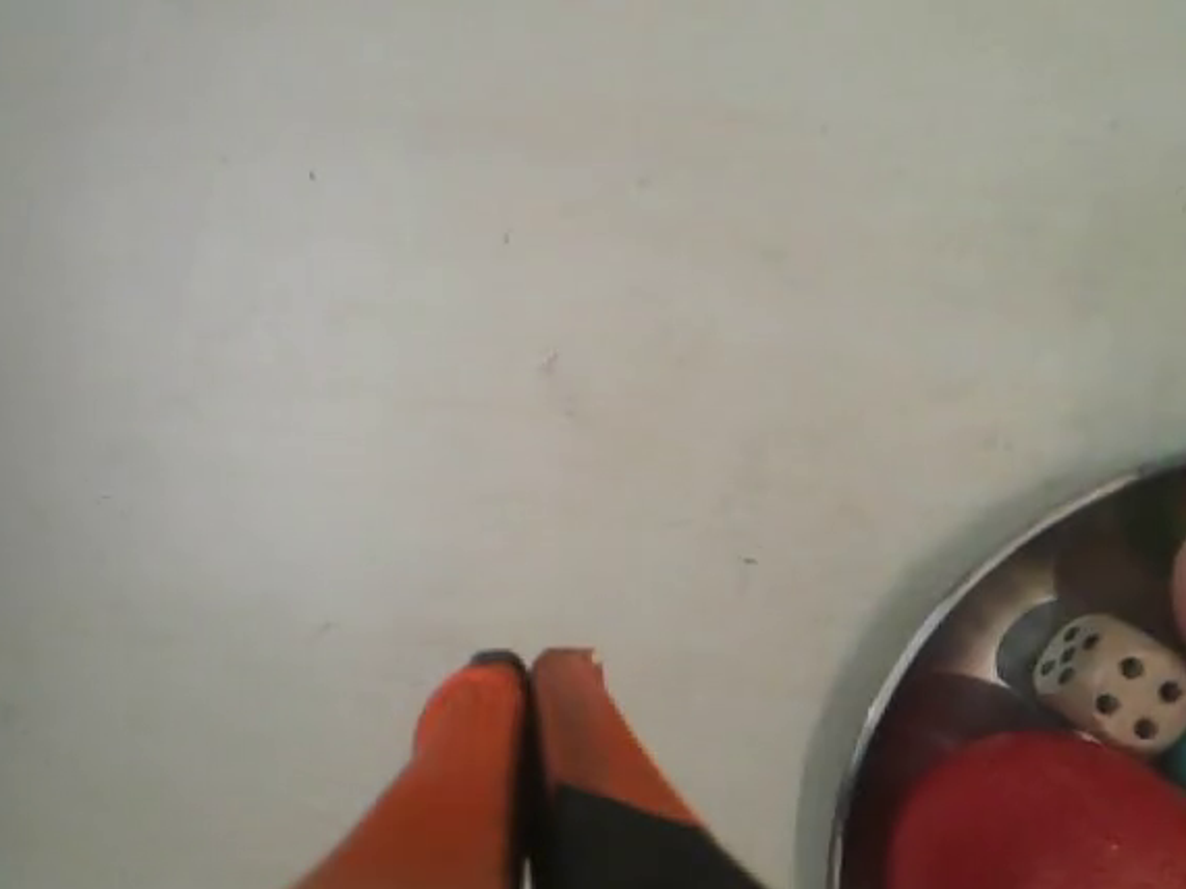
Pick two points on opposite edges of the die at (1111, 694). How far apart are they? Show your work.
Actual size ≈ 3.0 cm
Edge pixels: (1087, 731), (1150, 636)
Size in pixels = √((1150 − 1087)² + (731 − 636)²) = 114 px
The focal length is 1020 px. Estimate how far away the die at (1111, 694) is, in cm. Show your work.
Distance = focal length × actual size ÷ size in pixels = 1020 × 3.0 ÷ 114 = 26.8 cm
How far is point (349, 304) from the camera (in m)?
0.32
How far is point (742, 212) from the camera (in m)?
0.31
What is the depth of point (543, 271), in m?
0.32
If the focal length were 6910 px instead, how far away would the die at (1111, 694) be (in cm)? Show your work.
Distance = focal length × actual size ÷ size in pixels = 6910 × 3.0 ÷ 114 = 181.8 cm
